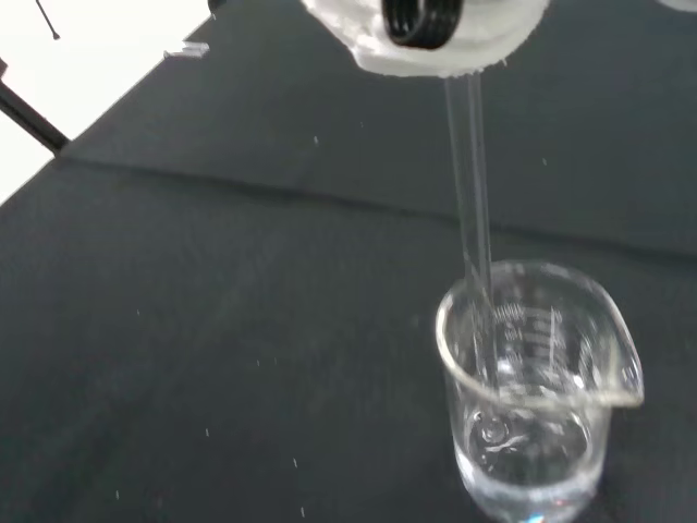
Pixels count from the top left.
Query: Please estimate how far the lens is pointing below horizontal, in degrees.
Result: 44°
